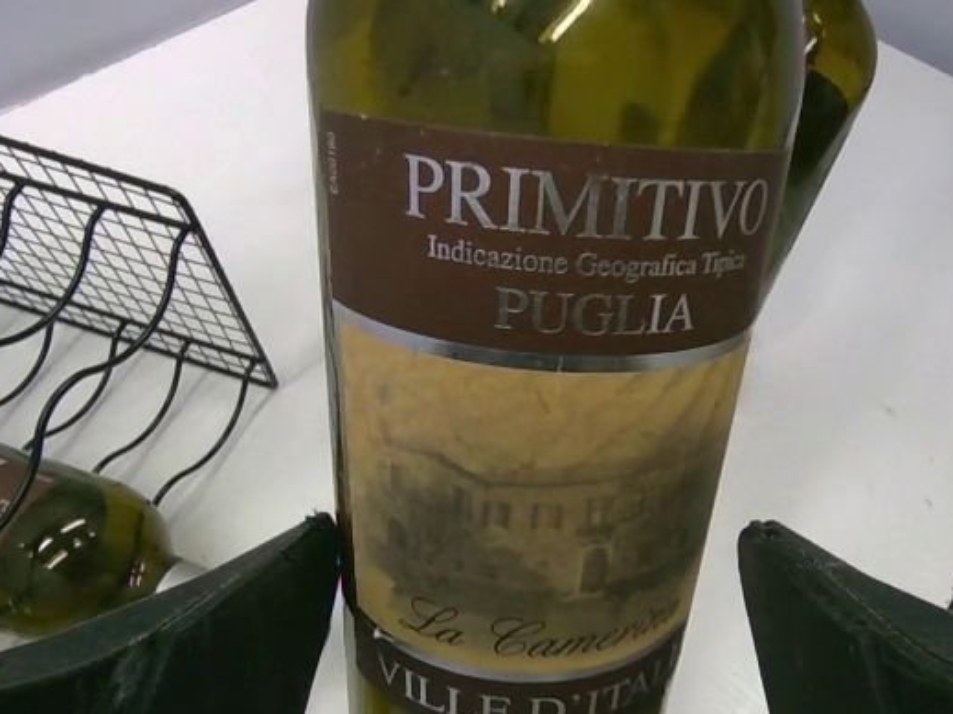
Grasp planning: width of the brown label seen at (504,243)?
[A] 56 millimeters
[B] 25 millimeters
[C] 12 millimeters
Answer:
B
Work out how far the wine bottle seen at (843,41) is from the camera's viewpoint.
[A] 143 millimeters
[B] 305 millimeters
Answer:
B
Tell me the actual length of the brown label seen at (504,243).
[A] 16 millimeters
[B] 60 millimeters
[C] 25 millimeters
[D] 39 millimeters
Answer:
B
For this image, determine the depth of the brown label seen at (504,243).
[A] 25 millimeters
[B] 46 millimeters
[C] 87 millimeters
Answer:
C
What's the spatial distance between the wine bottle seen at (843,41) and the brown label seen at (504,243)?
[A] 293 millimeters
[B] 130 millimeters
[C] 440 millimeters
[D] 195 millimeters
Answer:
A
